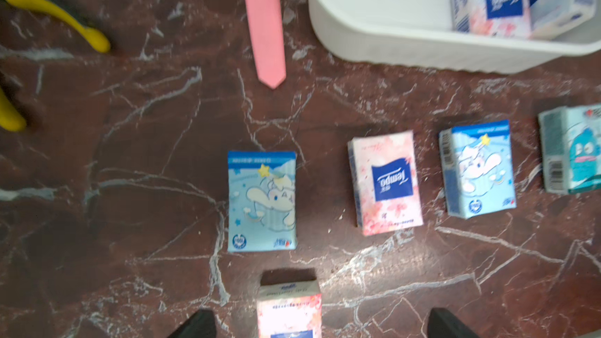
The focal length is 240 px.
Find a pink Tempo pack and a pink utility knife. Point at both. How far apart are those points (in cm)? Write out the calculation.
Pink Tempo pack: pixel (383, 166), depth ≈ 18.8 cm
Pink utility knife: pixel (266, 43), depth ≈ 19.6 cm
Gap across the image ≈ 13.6 cm
Depth gap = 19.6 - 18.8 = 0.8 cm
Distance = sqrt(gap across the image^2 + depth gap^2) = sqrt(13.6^2 + 0.8^2) = 13.6 cm
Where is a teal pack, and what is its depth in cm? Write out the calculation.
Location: (262, 172)
Opposite edges: (229, 201), (295, 201)
Size in the image = 295 - 229 = 66 px
True size ≈ 5.0 cm
Depth = focal length * true size / size in the image = 240 * 5.0 / 66 = 18.2 cm
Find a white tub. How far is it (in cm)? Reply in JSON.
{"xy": [406, 5], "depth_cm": 21.3}
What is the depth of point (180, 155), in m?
0.199
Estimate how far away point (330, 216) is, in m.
0.214
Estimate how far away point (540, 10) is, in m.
0.195
